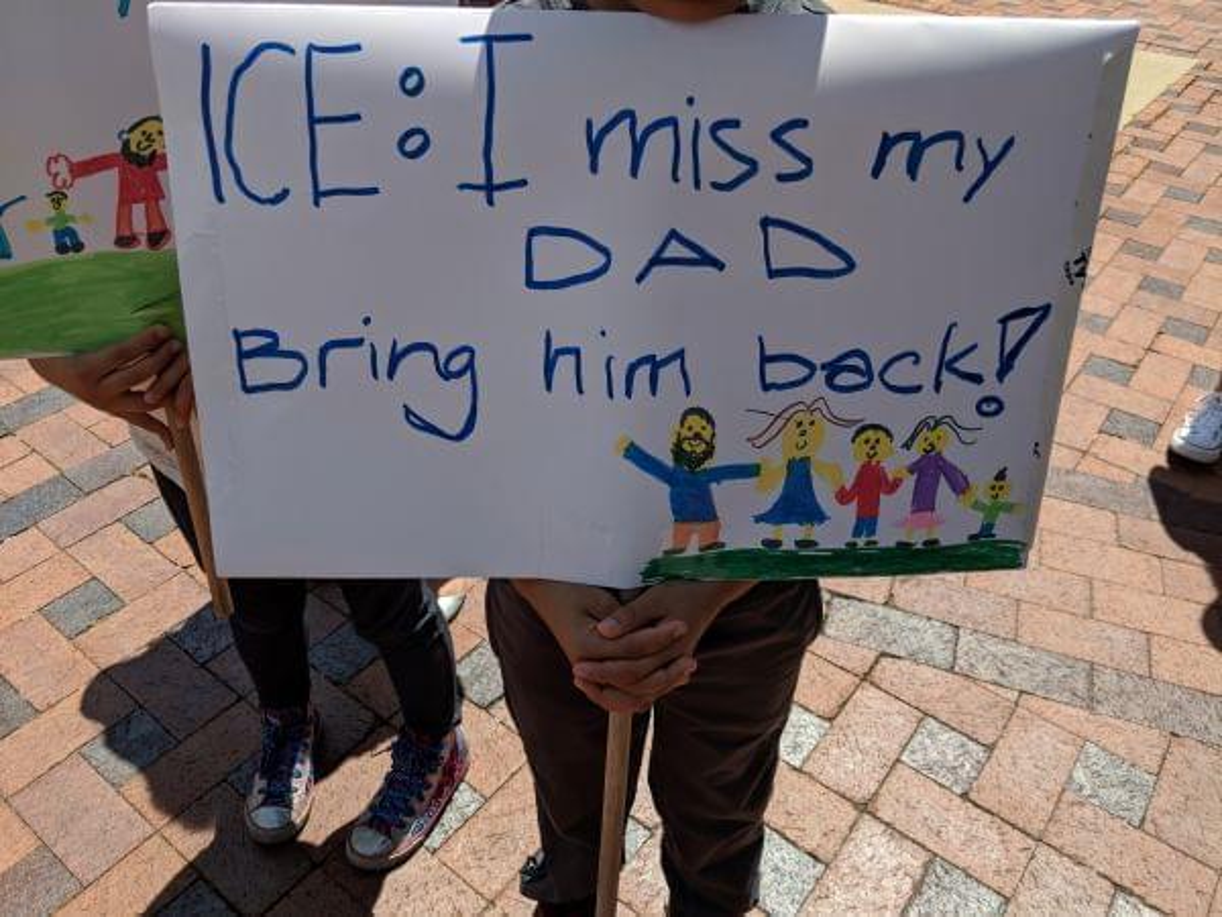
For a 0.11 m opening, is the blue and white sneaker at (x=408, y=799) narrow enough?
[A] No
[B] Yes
[B] Yes
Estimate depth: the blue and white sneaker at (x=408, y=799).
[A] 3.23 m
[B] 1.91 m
[B] 1.91 m
